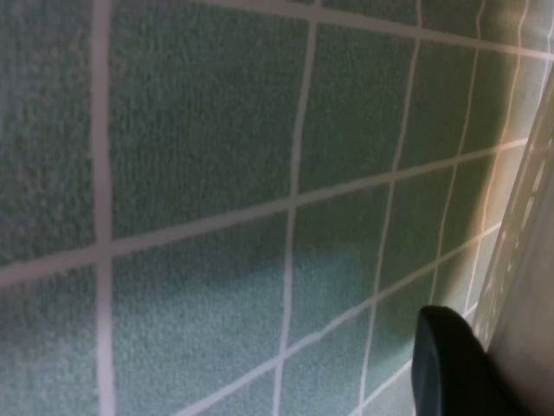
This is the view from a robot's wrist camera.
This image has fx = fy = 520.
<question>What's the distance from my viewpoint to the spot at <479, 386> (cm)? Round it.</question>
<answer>8</answer>
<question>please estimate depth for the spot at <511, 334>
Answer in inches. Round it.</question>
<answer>4</answer>
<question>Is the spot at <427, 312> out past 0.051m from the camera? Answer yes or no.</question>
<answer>yes</answer>
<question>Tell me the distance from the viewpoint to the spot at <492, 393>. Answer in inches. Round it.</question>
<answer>3</answer>
